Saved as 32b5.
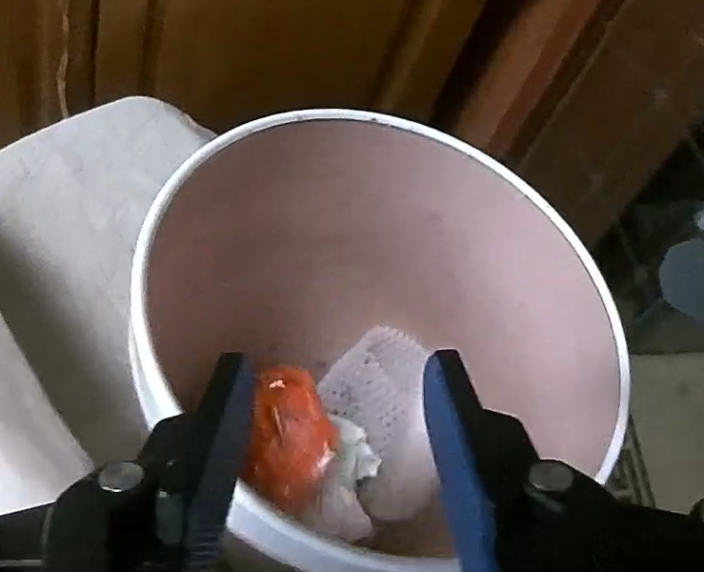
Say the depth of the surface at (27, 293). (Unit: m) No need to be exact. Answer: 0.41 m
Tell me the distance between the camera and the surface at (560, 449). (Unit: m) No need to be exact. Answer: 0.24 m
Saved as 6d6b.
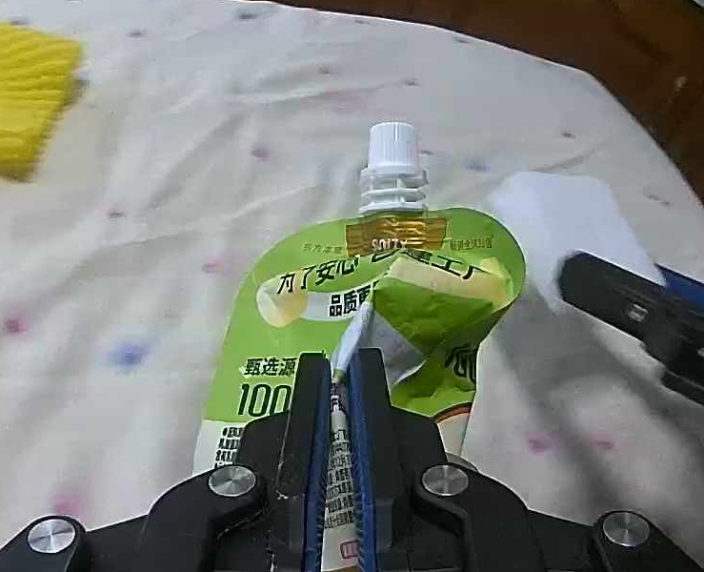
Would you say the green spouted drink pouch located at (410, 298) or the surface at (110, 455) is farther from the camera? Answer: The surface at (110, 455)
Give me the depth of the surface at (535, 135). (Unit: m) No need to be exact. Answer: 0.38 m
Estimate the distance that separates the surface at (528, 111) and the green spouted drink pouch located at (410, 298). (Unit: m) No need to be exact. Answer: 0.31 m
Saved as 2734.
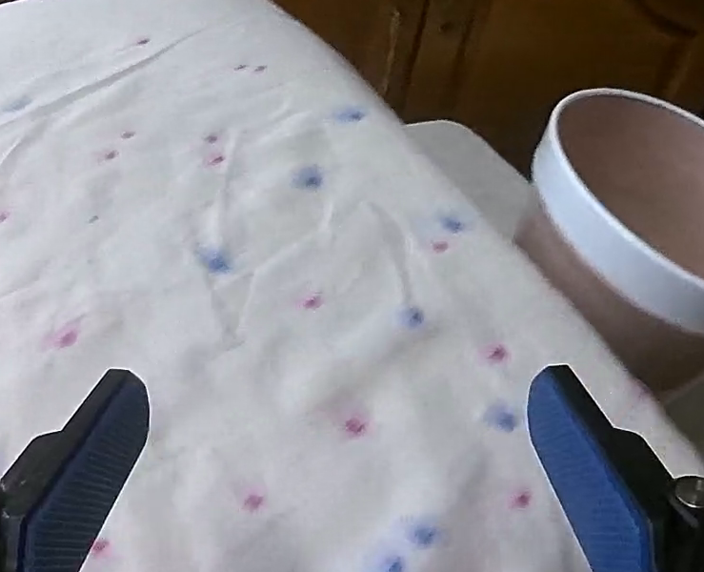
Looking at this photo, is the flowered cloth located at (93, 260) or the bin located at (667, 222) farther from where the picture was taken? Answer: The bin
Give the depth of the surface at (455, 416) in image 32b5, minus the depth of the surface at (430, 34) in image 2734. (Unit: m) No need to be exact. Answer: -0.68 m
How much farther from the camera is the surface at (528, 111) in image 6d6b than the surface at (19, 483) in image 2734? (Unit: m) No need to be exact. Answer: 0.33 m
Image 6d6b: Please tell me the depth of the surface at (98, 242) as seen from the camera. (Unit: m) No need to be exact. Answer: 0.23 m
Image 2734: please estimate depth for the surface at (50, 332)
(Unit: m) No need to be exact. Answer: 0.21 m
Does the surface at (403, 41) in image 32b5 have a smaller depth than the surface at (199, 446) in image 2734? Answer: No
